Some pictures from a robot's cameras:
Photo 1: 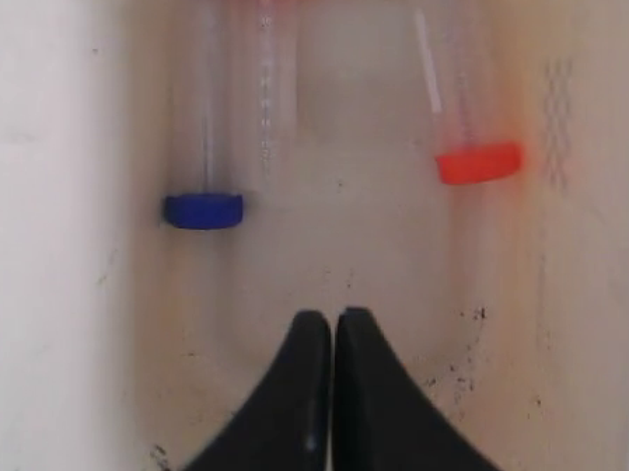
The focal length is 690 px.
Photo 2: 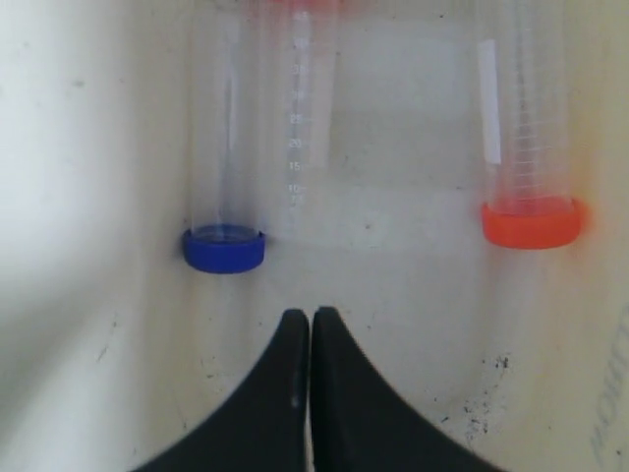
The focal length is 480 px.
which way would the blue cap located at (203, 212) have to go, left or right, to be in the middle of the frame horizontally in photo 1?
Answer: right
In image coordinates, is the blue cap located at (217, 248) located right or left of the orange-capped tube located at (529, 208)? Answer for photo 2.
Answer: left
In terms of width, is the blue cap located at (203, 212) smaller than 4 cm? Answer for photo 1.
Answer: yep
